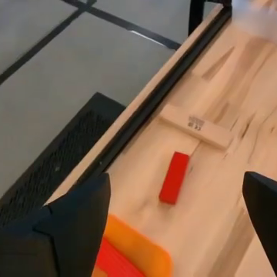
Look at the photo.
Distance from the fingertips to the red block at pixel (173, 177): 254 millimeters.
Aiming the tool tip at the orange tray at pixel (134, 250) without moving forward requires 34 millimeters to the left and 182 millimeters down.
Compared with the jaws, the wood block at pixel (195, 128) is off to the right.
